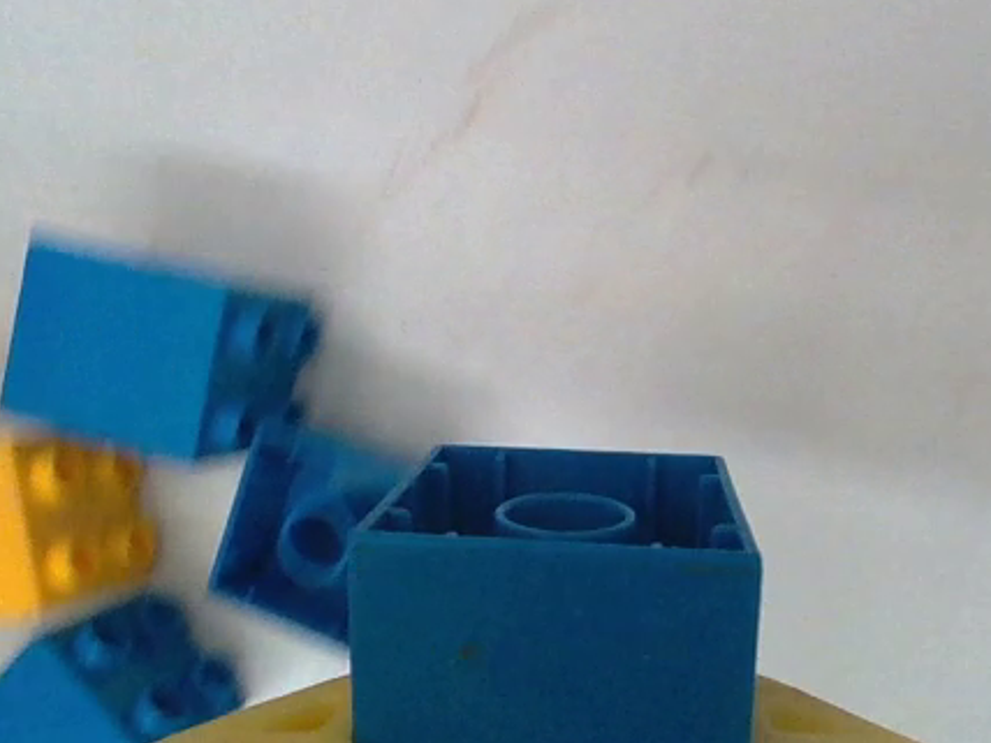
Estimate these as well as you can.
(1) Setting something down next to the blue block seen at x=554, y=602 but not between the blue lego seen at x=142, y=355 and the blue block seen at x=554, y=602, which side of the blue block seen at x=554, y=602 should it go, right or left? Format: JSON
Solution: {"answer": "right"}
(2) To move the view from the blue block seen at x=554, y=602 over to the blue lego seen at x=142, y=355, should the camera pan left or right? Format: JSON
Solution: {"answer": "left"}
